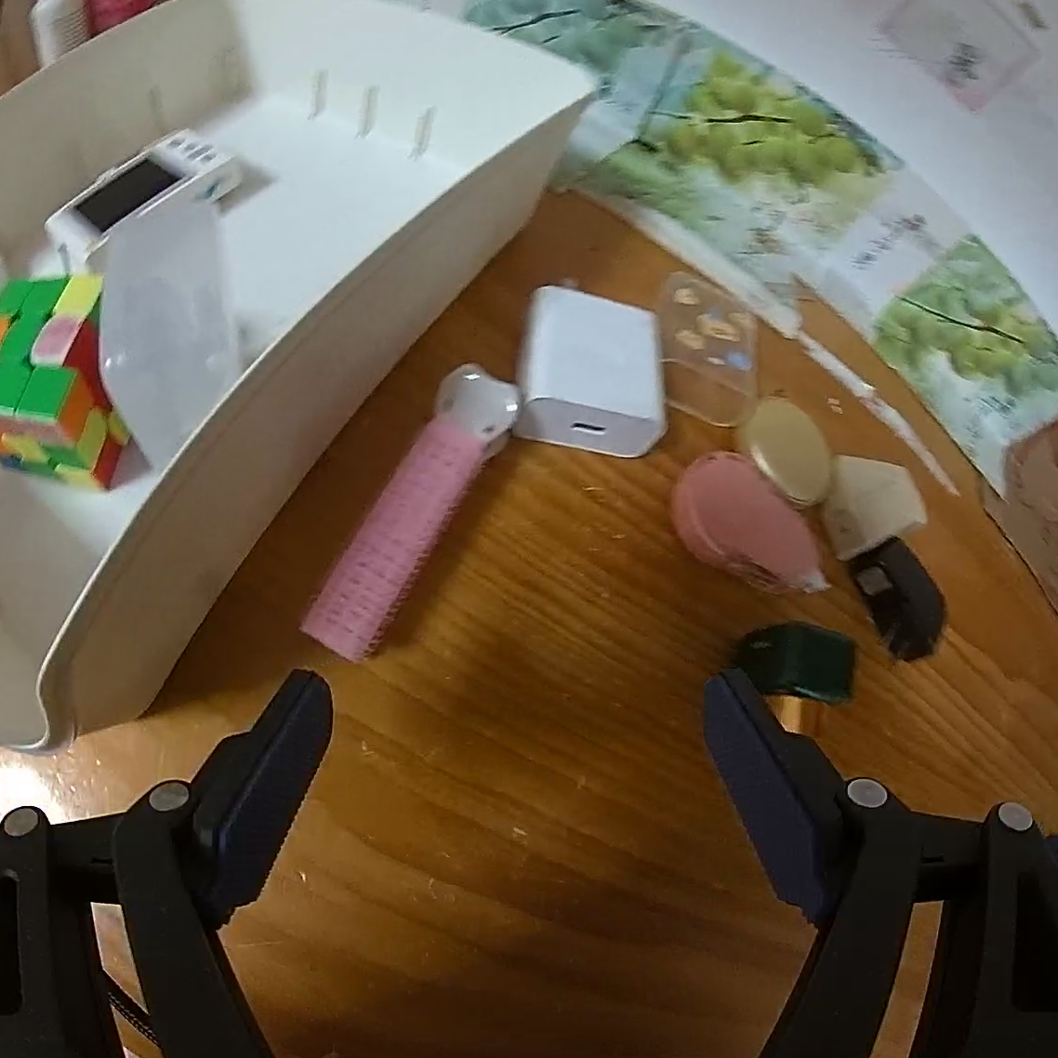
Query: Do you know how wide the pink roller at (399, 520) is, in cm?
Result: Approx. 2.3cm
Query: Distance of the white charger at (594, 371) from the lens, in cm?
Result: Approx. 20.3cm
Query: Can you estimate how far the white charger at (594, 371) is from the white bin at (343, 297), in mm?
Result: Approx. 105mm
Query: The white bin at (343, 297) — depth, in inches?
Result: Approx. 4.9in
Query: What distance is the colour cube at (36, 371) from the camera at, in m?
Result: Approx. 0.125m
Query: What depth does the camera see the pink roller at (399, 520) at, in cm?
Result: Approx. 17.3cm
